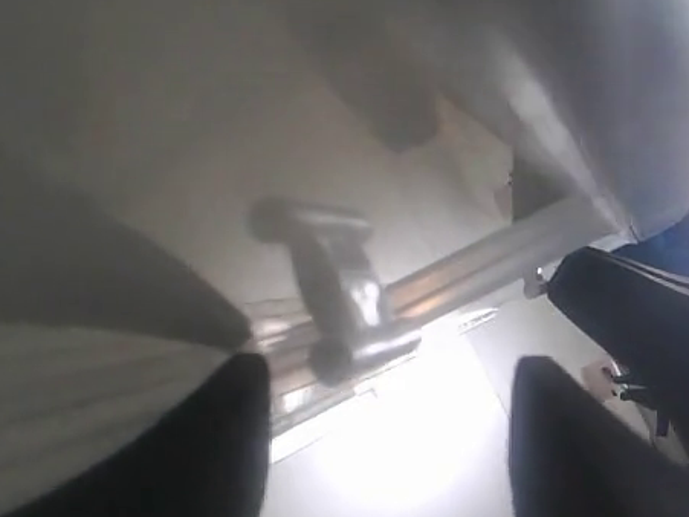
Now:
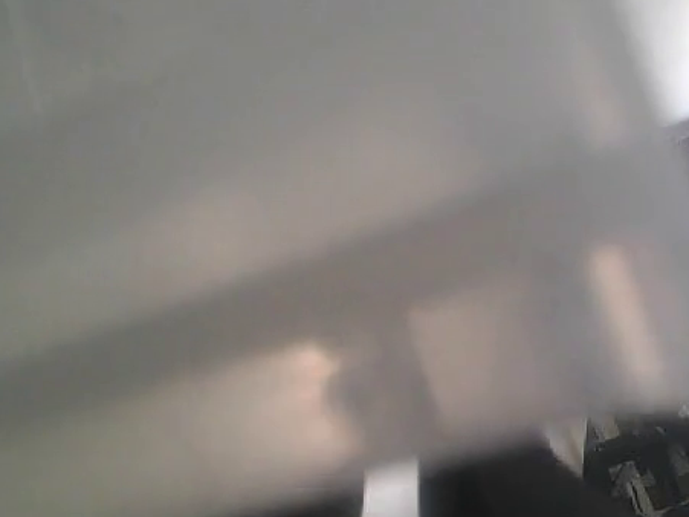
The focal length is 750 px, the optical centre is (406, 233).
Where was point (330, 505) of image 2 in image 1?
on the gripper
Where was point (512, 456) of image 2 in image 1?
on the gripper
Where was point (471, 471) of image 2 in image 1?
on the gripper
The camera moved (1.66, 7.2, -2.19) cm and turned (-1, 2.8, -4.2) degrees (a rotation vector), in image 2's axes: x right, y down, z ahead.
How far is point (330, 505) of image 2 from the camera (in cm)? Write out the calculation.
Same point in image 1: it moves with the camera, so can't triangulate
Depth by eye: about 7.1 cm
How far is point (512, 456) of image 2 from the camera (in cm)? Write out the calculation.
Same point in image 1: it moves with the camera, so can't triangulate
Depth by eye: about 8.3 cm
